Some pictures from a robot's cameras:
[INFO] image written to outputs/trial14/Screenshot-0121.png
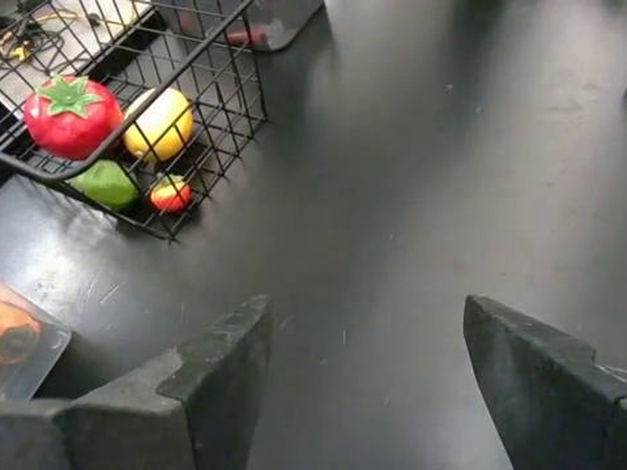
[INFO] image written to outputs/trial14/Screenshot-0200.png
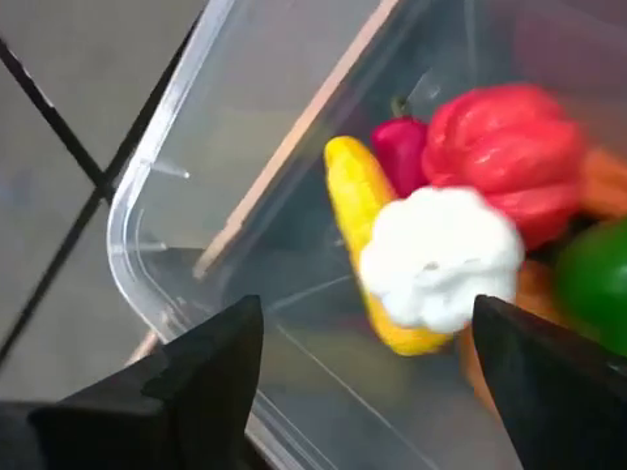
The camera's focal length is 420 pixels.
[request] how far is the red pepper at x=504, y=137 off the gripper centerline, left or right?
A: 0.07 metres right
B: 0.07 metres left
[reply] A: 0.07 metres right
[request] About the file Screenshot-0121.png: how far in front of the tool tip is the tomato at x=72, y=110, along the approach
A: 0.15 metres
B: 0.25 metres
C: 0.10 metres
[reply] B: 0.25 metres
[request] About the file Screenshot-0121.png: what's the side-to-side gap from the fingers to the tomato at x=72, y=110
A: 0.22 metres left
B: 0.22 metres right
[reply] A: 0.22 metres left
